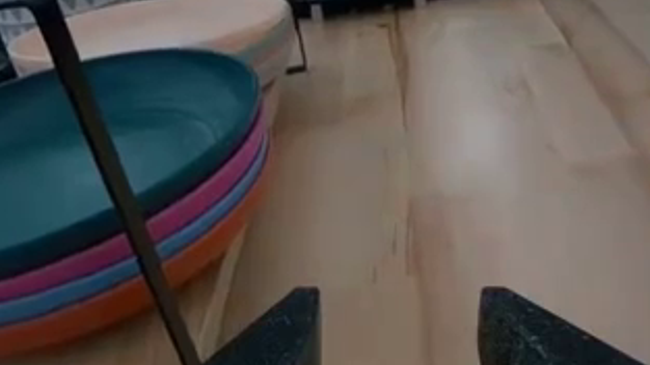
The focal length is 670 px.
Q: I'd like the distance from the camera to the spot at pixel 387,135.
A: 18.8 inches
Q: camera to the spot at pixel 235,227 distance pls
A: 11.2 inches
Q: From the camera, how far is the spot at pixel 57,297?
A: 9.4 inches
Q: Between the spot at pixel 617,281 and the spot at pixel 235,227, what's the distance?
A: 7.3 inches
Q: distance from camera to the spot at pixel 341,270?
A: 13.9 inches
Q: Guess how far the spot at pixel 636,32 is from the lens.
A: 22.8 inches
